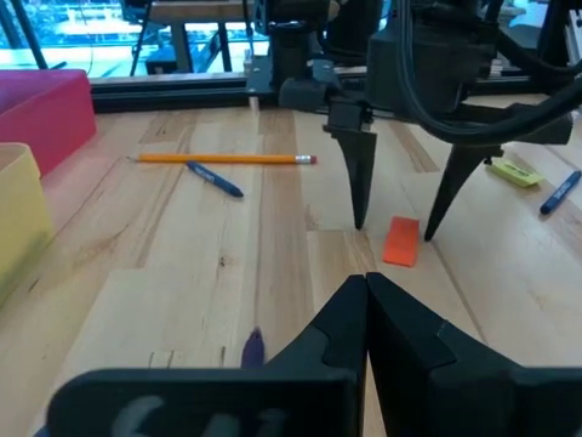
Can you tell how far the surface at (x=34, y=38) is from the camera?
353.6 cm
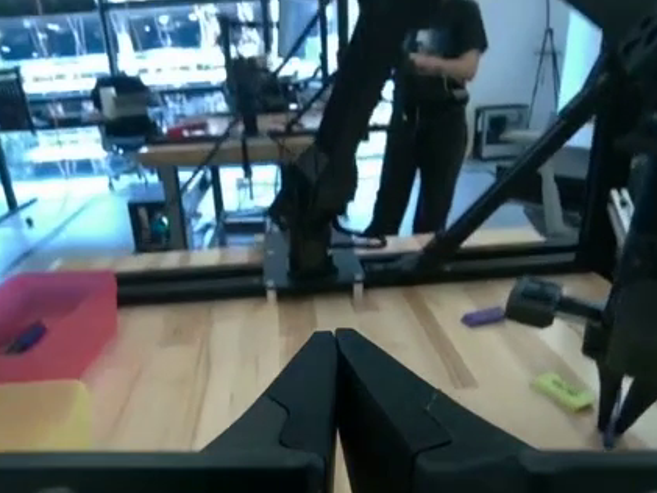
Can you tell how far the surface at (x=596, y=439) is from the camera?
38.9 cm
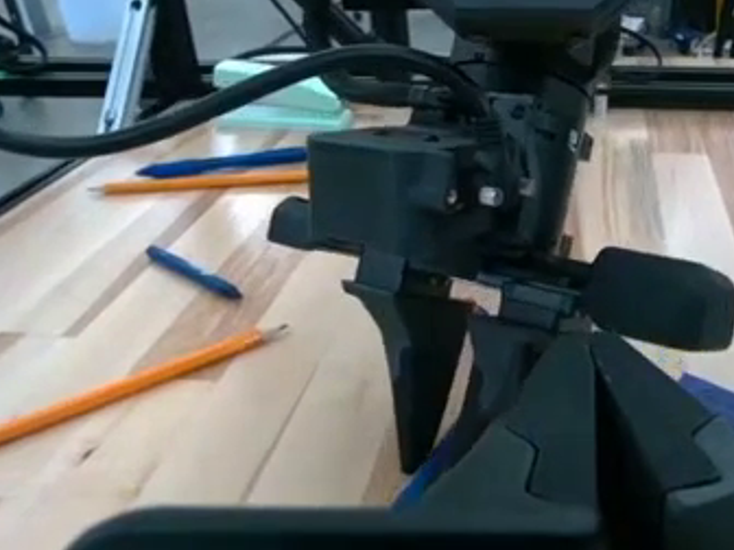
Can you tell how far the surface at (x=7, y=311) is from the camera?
43.8 cm
